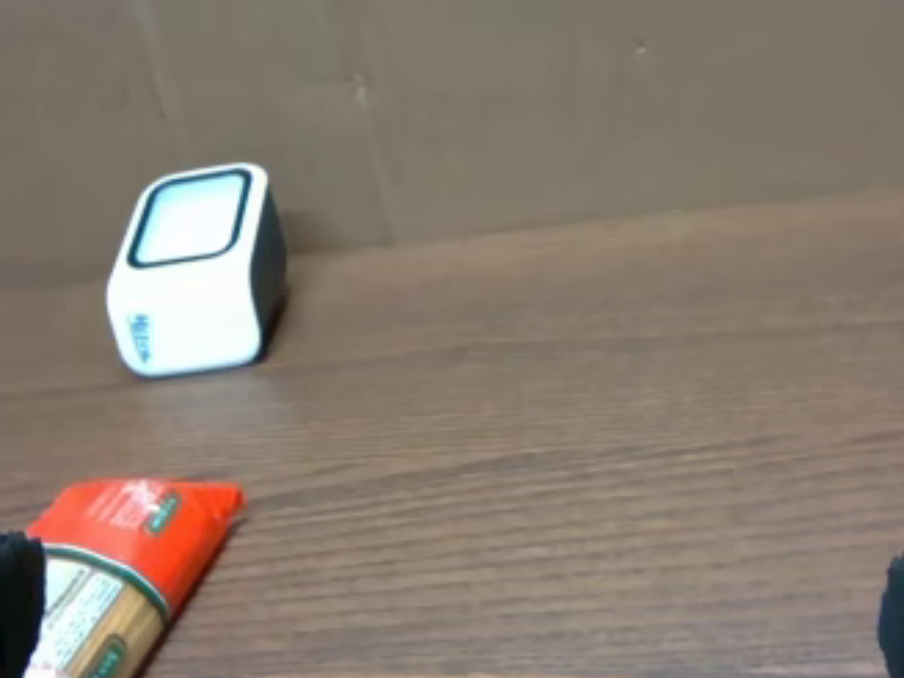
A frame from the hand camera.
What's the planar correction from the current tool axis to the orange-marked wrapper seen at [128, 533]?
0.135 m to the left / 0.177 m down.
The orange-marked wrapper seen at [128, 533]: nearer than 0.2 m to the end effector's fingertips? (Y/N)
N.
